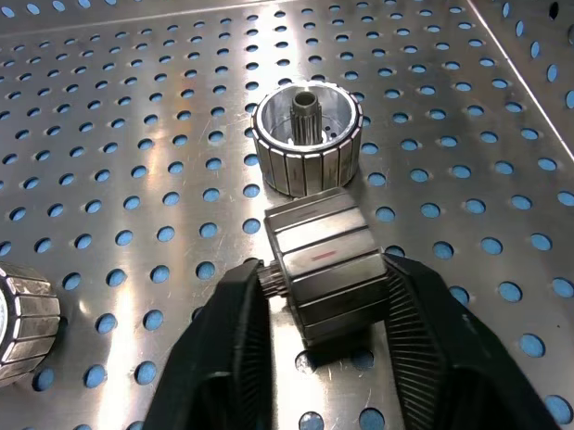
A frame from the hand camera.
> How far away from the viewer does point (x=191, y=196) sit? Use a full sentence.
The distance between the lens and point (x=191, y=196) is 13.3 centimeters.
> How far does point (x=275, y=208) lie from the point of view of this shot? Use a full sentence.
From the lens, point (x=275, y=208) is about 11.8 centimeters away.
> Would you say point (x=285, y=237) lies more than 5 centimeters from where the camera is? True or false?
True.
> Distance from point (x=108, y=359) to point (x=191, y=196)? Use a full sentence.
Taking depth into account, point (x=191, y=196) and point (x=108, y=359) are 5.9 centimeters apart.
